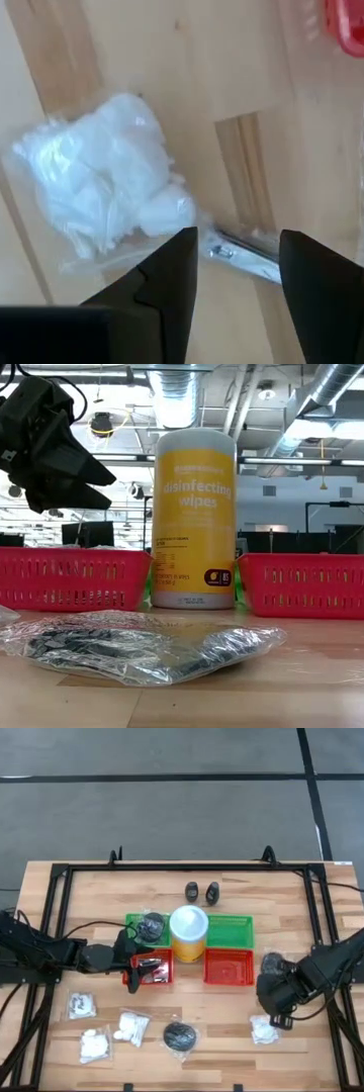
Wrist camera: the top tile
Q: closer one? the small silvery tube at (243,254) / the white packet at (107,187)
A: the white packet
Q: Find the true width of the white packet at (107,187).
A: 2.7 in
